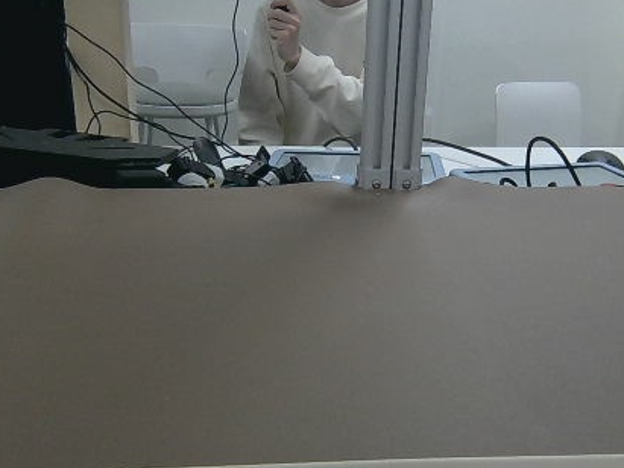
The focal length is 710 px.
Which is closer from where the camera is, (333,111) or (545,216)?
(545,216)

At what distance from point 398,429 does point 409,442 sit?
1.2cm

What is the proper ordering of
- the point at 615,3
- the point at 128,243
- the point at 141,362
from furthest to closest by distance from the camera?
the point at 615,3 → the point at 128,243 → the point at 141,362

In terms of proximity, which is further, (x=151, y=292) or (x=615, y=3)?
(x=615, y=3)

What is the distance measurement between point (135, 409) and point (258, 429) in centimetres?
6.6

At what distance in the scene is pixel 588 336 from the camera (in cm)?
44.3

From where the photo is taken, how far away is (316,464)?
302 millimetres

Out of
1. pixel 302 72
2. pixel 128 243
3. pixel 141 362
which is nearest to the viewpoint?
pixel 141 362

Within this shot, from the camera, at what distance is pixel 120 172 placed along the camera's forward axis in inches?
30.23

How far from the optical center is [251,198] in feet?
2.39

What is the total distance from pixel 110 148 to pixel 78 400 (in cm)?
50.4

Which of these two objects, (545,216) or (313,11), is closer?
(545,216)

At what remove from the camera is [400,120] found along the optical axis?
28.62 inches

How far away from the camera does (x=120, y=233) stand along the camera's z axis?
2.045 ft

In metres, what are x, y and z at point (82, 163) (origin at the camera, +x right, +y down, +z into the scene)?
(-0.240, -0.074, 0.769)

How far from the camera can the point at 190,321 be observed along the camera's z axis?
0.46m

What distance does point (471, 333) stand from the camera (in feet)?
1.47

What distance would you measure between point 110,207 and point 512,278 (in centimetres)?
38.5

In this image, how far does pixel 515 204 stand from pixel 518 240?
11.6 cm

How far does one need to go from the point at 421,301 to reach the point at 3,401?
0.876 feet

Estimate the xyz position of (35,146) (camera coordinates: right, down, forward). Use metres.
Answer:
(-0.297, -0.094, 0.795)

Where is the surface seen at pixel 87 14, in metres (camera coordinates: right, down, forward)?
(-0.383, -0.375, 1.261)

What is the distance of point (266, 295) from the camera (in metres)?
0.50
